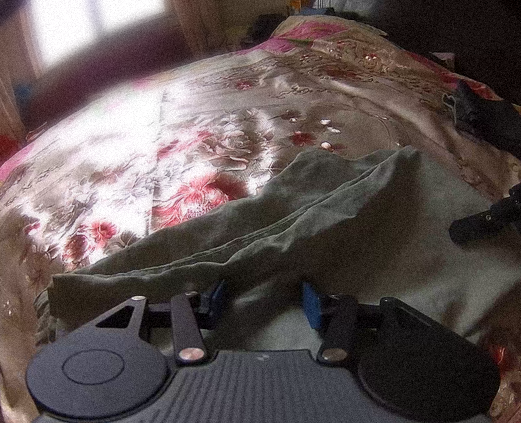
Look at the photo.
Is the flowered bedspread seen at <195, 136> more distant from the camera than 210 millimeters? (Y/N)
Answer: Y
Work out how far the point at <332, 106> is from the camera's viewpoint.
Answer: 375 millimeters
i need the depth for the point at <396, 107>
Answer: 370 millimeters
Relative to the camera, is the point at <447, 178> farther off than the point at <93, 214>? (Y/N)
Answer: N
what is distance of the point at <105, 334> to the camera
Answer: 61 millimeters
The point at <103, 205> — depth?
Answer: 256 millimeters
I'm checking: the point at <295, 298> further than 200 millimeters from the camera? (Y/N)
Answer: N
